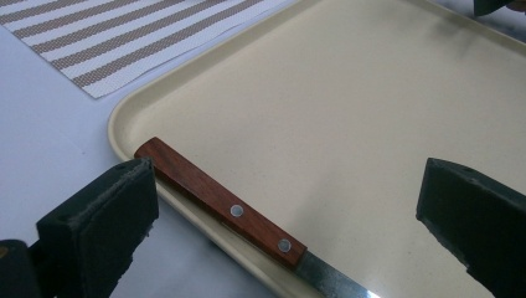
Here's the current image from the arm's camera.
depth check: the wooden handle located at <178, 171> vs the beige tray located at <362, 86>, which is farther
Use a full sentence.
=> Of the wooden handle located at <178, 171> and the beige tray located at <362, 86>, the one sitting further away is the beige tray.
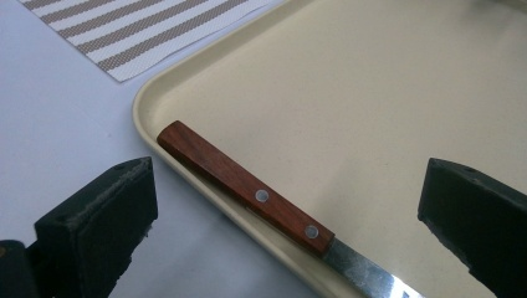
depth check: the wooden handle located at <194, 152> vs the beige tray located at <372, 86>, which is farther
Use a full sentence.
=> Of the wooden handle located at <194, 152> and the beige tray located at <372, 86>, the one sitting further away is the beige tray.
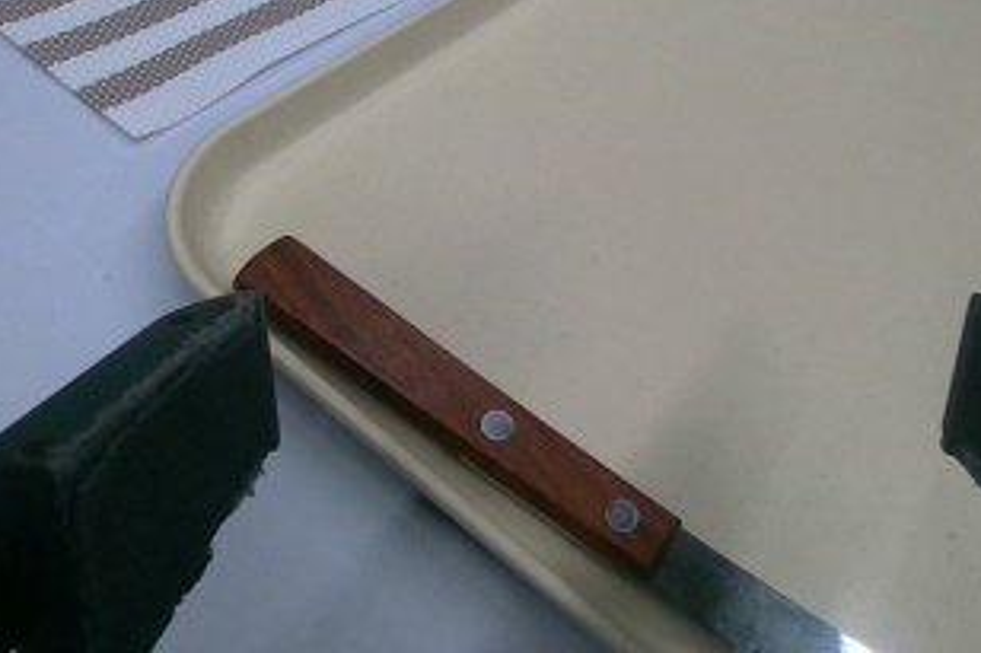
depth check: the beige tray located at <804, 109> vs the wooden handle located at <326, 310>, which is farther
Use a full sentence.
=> Of the beige tray located at <804, 109> and the wooden handle located at <326, 310>, the one sitting further away is the beige tray.
